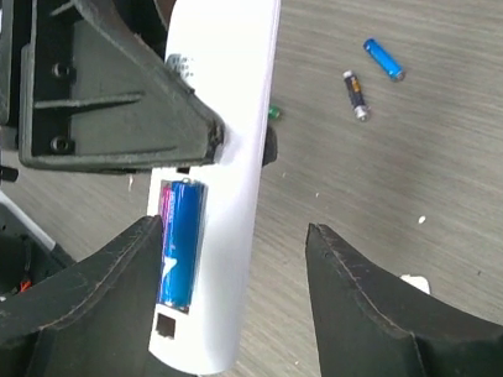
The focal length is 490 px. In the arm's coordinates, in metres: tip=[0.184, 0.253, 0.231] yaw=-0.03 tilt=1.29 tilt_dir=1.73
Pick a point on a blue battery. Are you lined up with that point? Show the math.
Blue battery: pixel (181, 197)
Spot straight below the gripper: (405, 298)
Gap right in the picture ≈ -0.019 m
Gap up in the picture ≈ 0.014 m
Picture right, in the arm's axes = (cos(yaw), sin(yaw)) = (cos(-0.03), sin(-0.03)) = (1.000, -0.030)
Picture up, in the arm's axes = (-sin(yaw), cos(yaw)) = (0.030, 1.000)
Move = gap right × picture right + gap up × picture up = -0.019 × (1.000, -0.030) + 0.014 × (0.030, 1.000) = (-0.019, 0.015) m
New position = tip + move = (0.184, 0.253) + (-0.019, 0.015) = (0.165, 0.268) m
Distance to move = √((-0.019)² + 0.015²) = 0.024 m
Lined up (within 0.02 m)? 0.024 ≥ 0.02, so no
